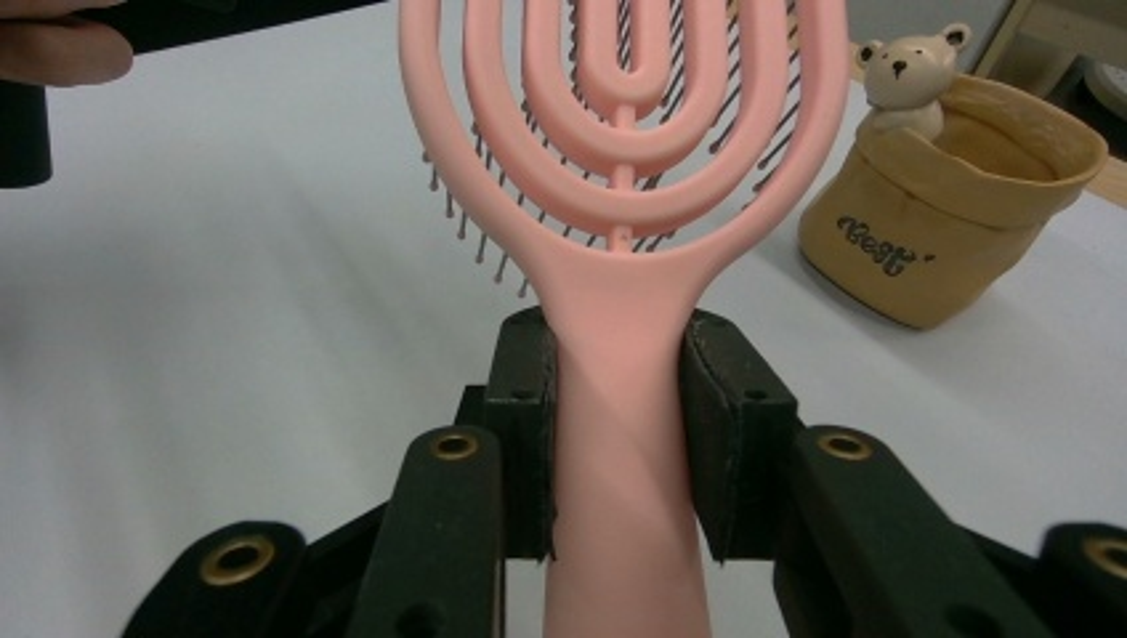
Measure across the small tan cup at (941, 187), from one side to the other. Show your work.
Real size ≈ 7.1 cm
Edges: (880, 131), (1019, 258)
Apparent size = √((1019 - 880)² + (258 - 131)²) = 188 px
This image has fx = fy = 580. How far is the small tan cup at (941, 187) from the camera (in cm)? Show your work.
Distance from the camera = focal length × real size / apparent size = 580 × 7.1 / 188 = 21.9 cm
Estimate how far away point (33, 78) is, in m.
0.15
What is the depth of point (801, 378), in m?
0.23
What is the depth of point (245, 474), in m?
0.20
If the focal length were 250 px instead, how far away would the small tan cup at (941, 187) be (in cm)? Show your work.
Distance from the camera = focal length × real size / apparent size = 250 × 7.1 / 188 = 9.4 cm
